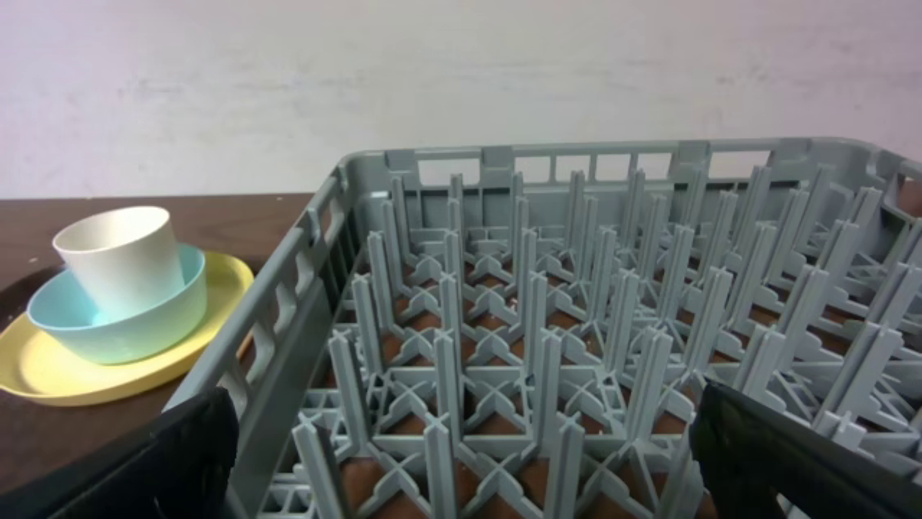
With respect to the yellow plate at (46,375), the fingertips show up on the right side of the frame.
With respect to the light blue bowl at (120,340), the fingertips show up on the right side of the frame.
